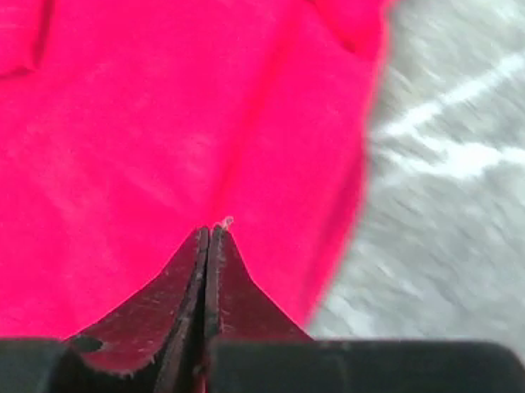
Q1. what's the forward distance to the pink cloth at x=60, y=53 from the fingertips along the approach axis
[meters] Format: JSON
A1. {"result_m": 0.099}

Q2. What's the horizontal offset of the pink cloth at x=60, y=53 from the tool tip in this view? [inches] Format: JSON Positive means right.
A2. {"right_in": -2.5}

